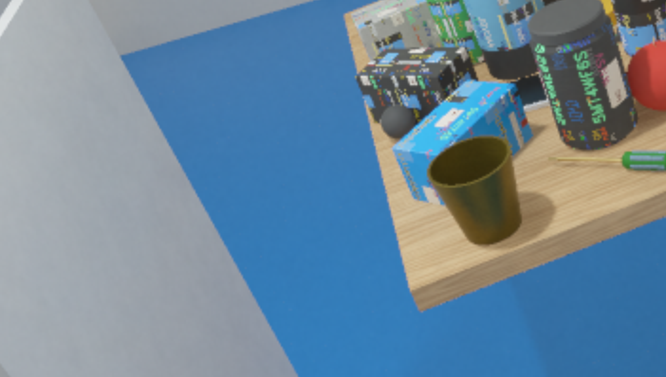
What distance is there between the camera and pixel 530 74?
1.154 meters

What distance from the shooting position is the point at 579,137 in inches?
38.00

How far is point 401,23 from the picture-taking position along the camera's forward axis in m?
1.278

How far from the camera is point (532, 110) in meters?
1.086

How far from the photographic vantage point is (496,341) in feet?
7.228

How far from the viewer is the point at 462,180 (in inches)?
37.14

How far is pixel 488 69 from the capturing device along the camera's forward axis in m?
1.190

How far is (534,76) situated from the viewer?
3.712 feet

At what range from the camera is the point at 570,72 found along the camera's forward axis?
924 millimetres

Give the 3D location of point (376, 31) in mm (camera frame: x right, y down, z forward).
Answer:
(57, -203, 1278)

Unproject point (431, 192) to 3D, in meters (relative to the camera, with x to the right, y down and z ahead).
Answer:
(0.100, 0.004, 0.999)
